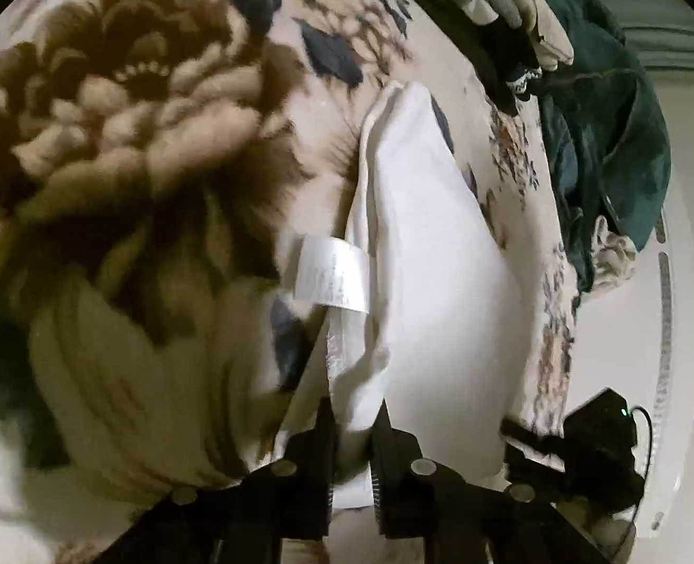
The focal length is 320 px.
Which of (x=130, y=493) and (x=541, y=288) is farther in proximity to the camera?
(x=541, y=288)

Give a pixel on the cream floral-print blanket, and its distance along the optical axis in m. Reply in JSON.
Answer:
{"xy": [136, 174], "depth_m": 0.093}

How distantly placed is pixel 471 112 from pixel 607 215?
23.37 inches

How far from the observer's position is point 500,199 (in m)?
0.342

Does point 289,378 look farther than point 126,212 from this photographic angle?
Yes

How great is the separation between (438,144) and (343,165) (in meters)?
0.100

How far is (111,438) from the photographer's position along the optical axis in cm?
8.2

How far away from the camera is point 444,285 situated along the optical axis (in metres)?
0.225

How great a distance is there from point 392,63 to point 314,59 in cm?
8.9

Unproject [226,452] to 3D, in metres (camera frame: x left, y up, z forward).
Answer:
(0.052, -0.071, 0.115)

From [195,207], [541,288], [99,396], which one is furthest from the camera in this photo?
[541,288]

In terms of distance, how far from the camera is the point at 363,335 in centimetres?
12.7

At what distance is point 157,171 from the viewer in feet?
0.324

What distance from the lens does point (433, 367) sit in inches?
8.46

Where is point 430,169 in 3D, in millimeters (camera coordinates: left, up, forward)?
(-59, 82, 215)

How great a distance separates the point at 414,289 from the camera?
199mm

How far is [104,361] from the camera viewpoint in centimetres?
8.5

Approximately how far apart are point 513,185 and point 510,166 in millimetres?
28
